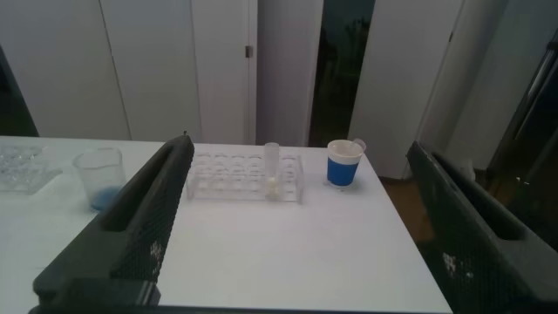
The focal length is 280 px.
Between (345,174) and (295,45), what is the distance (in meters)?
0.809

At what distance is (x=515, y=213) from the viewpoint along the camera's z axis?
4.631 feet

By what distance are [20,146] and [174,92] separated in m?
0.794

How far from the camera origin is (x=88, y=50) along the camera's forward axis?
1.307m

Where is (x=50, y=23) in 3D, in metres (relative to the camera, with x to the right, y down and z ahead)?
(-0.976, -0.586, 1.206)

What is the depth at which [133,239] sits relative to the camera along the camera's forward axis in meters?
0.074

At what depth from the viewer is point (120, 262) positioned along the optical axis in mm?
68

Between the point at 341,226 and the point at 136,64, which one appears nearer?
the point at 341,226

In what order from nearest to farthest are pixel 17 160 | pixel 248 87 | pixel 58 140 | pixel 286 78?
pixel 17 160 → pixel 58 140 → pixel 248 87 → pixel 286 78

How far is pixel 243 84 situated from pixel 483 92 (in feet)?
5.092

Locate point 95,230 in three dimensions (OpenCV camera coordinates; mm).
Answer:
(-48, 19, 74)

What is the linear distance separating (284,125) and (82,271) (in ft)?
4.611

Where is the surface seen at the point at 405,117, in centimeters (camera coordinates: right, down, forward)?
(75.7, -25.0, 165.4)

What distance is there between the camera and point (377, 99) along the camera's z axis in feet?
5.355

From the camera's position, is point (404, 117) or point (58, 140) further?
point (404, 117)

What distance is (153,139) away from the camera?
1.590 meters

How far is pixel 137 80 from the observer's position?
1420 millimetres

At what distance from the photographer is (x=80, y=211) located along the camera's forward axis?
54.4 cm

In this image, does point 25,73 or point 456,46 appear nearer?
point 25,73

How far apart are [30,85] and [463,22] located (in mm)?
2059

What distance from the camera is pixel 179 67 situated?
1391 mm

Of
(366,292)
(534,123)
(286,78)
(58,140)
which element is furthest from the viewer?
(534,123)

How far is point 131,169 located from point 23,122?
2.853 metres
